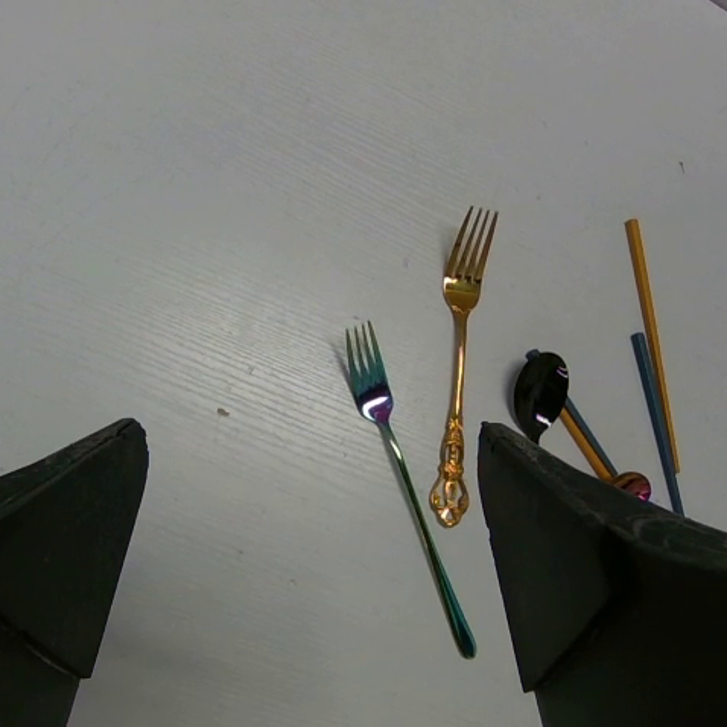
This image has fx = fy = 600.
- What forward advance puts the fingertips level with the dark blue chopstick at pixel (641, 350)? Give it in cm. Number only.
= 19.8
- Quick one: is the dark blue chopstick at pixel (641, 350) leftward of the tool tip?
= No.
